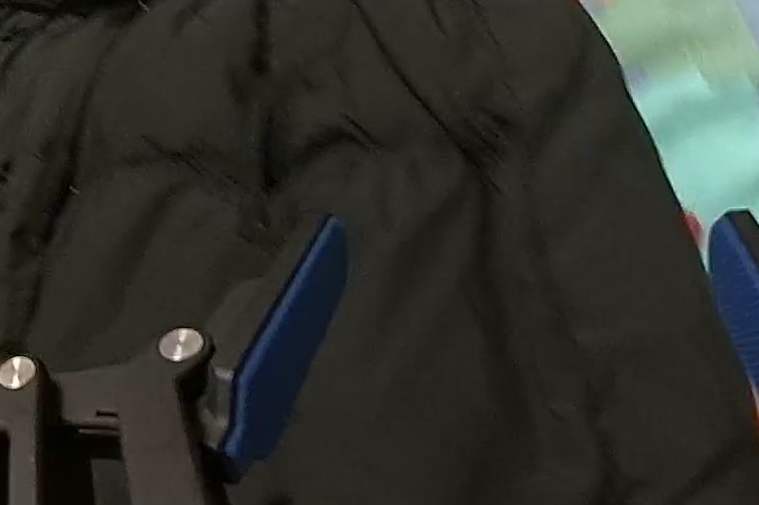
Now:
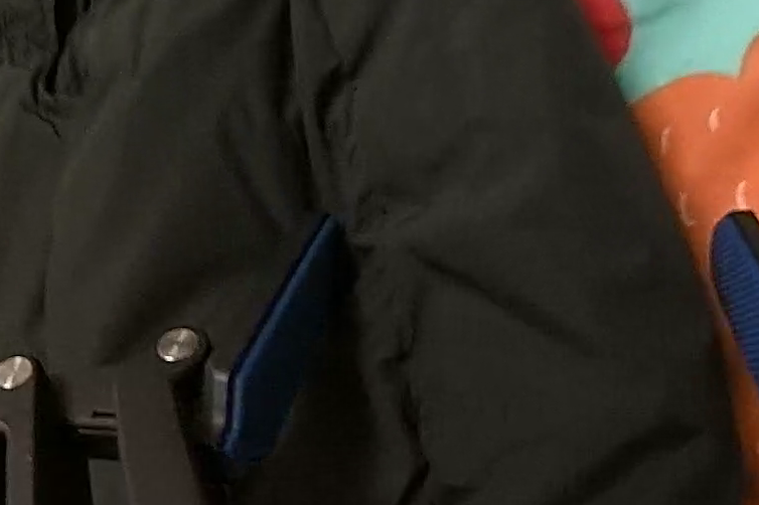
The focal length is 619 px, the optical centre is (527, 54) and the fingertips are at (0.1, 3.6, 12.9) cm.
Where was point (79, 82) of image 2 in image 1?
[292, 225]
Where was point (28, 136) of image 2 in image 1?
[245, 260]
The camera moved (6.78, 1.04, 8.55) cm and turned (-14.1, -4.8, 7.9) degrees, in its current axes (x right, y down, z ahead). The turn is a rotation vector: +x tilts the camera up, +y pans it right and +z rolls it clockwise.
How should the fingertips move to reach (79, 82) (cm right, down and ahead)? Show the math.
In image 1: (292, 225)
Lens distortion: too large to triangulate
Depth by eye ≈ 13.9 cm
Right of the camera ≈ -12.5 cm
Down from the camera ≈ 0.8 cm
Offset = (right, down, depth) - fingertips = (-12.5, 0.8, 13.9) - (0.1, 3.6, 12.9) = (-12.6, -2.8, 1.0) cm
Between the fingers? no
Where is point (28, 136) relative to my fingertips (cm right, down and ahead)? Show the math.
In image 1: (245, 260)
Lens distortion: too large to triangulate
Depth by eye ≈ 13.5 cm
Right of the camera ≈ -14.5 cm
Down from the camera ≈ 2.4 cm
Offset = (right, down, depth) - fingertips = (-14.5, 2.4, 13.5) - (0.1, 3.6, 12.9) = (-14.6, -1.2, 0.6) cm
Between the fingers? no
